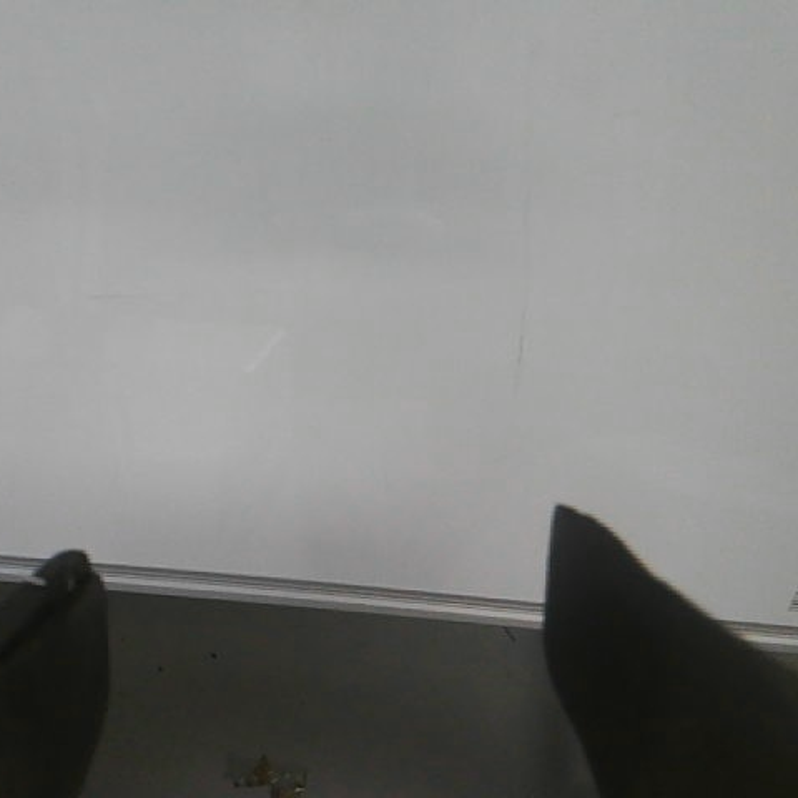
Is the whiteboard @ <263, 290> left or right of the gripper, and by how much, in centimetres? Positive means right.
-2.6
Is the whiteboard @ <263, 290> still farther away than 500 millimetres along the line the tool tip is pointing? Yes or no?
no
